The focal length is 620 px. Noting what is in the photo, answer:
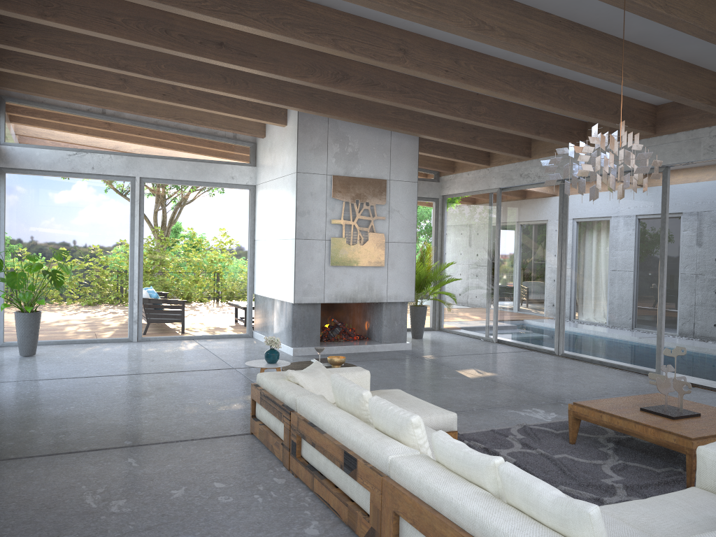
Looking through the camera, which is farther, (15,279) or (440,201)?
(440,201)

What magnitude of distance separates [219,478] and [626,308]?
6454 mm

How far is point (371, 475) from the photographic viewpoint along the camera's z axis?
3153mm

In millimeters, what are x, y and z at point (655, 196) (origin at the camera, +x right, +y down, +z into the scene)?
(3913, -943, 8155)

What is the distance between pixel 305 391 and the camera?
4.46 m

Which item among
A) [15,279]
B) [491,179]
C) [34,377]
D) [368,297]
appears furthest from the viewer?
[491,179]

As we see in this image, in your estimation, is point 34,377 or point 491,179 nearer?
point 34,377

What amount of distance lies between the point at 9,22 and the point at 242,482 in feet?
19.3

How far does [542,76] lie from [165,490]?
589 cm

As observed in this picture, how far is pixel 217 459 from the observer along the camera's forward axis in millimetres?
4492

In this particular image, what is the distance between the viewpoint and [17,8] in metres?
5.88

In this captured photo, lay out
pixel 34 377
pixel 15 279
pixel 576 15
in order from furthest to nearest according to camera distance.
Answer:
pixel 15 279, pixel 34 377, pixel 576 15

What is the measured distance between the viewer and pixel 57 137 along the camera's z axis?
9580 mm

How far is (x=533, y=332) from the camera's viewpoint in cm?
1024

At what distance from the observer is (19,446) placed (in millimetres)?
4684

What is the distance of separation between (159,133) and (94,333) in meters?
3.40

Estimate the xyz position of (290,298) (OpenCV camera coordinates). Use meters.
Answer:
(-1.00, 0.45, 9.18)

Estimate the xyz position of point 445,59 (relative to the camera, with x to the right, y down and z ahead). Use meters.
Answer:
(0.92, -2.22, 6.56)

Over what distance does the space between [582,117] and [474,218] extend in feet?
13.8

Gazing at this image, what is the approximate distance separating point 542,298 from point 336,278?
3404mm

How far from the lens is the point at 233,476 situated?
13.7 feet

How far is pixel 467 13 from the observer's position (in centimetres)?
526

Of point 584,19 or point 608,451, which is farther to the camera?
point 584,19
